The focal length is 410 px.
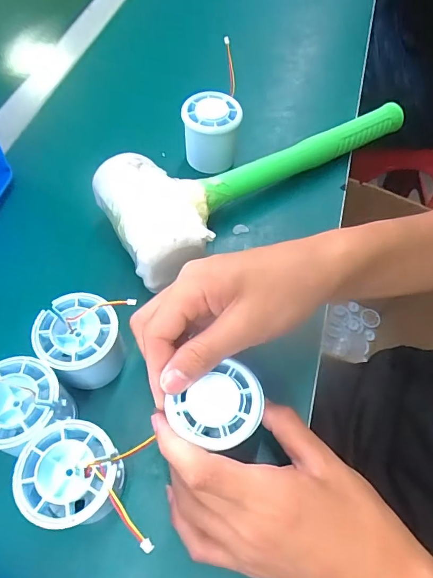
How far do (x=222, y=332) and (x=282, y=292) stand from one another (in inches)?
1.61

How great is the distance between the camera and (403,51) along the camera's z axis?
762 mm

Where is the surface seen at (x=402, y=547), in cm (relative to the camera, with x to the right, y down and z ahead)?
(9.9, 13.7, 21.7)

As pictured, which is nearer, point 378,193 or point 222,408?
point 222,408

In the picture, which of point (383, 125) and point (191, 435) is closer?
point (191, 435)

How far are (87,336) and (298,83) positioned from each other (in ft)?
1.343

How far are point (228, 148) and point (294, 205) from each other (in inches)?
3.38

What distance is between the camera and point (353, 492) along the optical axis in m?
0.229

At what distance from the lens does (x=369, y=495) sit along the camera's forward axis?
0.233m

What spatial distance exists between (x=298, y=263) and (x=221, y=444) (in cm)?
11.3

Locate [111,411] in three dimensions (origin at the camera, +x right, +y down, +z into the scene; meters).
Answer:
(-0.078, 0.091, 0.303)

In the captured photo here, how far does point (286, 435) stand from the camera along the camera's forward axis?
0.254 meters

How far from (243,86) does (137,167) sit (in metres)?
0.213

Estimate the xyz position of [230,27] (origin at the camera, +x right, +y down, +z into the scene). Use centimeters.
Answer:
(3.2, -62.0, 97.3)

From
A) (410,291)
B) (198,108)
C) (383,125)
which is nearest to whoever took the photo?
(410,291)

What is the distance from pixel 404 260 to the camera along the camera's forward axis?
0.894 ft

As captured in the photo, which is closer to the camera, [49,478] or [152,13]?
[49,478]

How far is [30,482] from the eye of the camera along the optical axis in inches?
8.95

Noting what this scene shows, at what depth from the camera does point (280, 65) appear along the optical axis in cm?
51.7

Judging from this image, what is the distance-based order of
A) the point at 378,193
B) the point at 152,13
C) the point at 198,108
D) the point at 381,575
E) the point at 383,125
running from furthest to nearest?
1. the point at 152,13
2. the point at 378,193
3. the point at 383,125
4. the point at 198,108
5. the point at 381,575

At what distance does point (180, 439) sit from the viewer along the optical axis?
0.232 meters

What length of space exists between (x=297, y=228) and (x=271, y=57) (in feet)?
0.879

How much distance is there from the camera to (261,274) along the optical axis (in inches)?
9.18
